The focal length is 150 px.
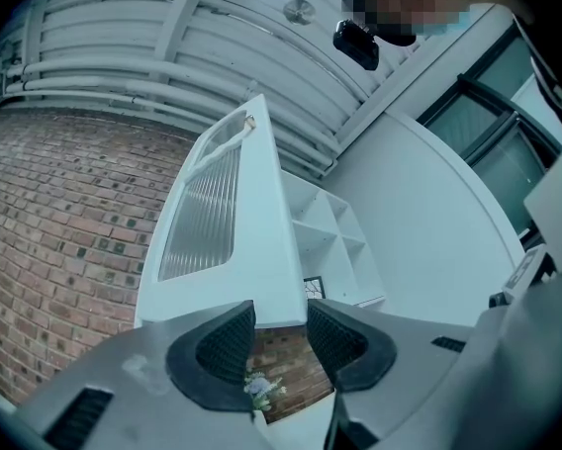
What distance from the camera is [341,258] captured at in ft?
2.116

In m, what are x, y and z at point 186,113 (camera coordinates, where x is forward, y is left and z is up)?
(0.857, 0.704, 0.852)

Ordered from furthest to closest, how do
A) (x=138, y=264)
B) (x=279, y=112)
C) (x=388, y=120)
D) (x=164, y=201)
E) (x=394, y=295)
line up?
1. (x=388, y=120)
2. (x=279, y=112)
3. (x=394, y=295)
4. (x=164, y=201)
5. (x=138, y=264)

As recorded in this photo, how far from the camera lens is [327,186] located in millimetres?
1707

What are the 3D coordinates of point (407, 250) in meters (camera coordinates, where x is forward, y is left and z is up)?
(0.893, -0.911, -0.181)

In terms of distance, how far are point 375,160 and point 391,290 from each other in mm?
1147

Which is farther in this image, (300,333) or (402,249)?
(402,249)

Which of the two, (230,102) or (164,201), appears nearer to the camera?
(164,201)

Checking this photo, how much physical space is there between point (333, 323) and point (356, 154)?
177.5 centimetres

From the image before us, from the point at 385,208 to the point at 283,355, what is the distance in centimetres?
124.6

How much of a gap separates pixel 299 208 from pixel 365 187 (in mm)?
791

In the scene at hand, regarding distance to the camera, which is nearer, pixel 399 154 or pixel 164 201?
pixel 164 201

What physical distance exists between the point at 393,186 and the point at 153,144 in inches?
70.86

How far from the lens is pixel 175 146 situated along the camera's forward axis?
818mm

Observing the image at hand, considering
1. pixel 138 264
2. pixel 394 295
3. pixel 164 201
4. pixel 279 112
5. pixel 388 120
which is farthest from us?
pixel 388 120

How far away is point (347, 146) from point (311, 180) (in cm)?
58.9

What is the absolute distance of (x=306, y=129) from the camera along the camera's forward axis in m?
1.127

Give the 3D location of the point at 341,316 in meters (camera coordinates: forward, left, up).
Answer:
(0.066, -0.031, -0.046)

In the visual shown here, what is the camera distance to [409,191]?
0.954m

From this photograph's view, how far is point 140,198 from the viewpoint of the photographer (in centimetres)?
53.0

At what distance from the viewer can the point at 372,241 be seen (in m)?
1.133

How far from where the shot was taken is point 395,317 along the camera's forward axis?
5.4 cm

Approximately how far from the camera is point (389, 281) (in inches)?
37.06
